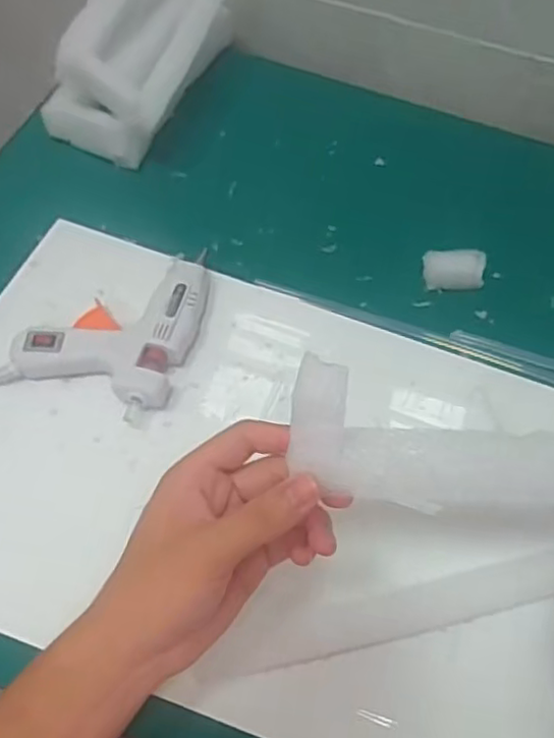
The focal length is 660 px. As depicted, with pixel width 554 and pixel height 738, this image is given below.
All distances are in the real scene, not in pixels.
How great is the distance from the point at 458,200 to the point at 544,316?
13.4 cm

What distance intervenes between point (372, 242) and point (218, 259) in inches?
5.08

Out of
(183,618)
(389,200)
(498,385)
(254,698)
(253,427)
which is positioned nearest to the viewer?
(183,618)

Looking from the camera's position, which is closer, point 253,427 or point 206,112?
point 253,427

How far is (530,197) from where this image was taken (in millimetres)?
588

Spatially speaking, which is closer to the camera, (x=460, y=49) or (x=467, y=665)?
(x=467, y=665)

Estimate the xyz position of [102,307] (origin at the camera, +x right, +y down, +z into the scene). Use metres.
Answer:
(-0.127, -0.042, 0.509)

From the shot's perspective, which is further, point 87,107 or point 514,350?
point 87,107

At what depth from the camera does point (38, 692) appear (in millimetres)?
291

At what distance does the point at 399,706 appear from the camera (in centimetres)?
35.8

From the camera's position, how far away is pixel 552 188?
592mm

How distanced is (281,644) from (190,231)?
1.142ft

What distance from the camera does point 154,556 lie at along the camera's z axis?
29.3cm

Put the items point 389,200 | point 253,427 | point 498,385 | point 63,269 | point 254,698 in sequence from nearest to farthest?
point 253,427, point 254,698, point 498,385, point 63,269, point 389,200

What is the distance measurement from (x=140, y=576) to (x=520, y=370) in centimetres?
33.7

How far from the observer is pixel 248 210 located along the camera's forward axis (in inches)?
23.50

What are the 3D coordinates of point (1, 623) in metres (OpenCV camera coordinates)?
(-0.171, 0.158, 0.406)

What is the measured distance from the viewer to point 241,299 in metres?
0.521

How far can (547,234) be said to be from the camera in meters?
0.571

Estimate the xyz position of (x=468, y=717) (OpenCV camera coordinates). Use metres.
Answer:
(0.112, 0.204, 0.356)

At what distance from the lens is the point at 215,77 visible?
68.4 centimetres

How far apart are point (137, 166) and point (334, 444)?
407 mm

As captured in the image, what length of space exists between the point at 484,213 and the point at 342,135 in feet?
0.505
